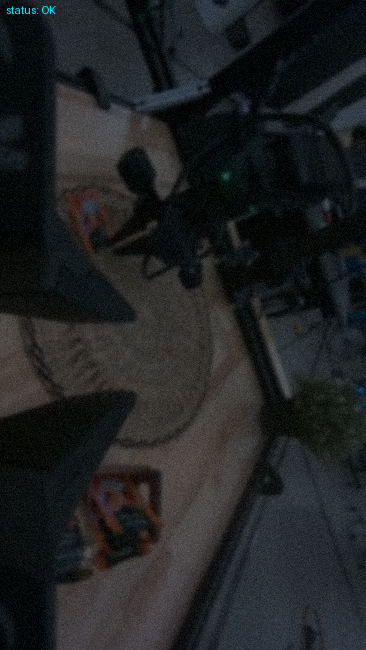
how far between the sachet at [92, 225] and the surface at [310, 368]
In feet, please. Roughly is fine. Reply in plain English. Best guess: 13 feet.
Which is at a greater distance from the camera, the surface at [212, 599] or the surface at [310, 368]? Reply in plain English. The surface at [310, 368] is further.
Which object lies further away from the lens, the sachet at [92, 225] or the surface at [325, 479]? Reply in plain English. The surface at [325, 479] is the more distant one.
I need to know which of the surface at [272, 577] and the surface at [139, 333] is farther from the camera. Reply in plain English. That would be the surface at [272, 577].
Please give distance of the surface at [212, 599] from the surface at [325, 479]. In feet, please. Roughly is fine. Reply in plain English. Roughly 13 feet.
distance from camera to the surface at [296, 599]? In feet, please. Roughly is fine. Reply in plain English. 8 feet or so.
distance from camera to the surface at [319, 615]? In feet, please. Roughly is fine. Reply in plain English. That's 9 feet.
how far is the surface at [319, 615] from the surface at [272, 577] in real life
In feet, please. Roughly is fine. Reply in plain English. The distance is about 3 feet.
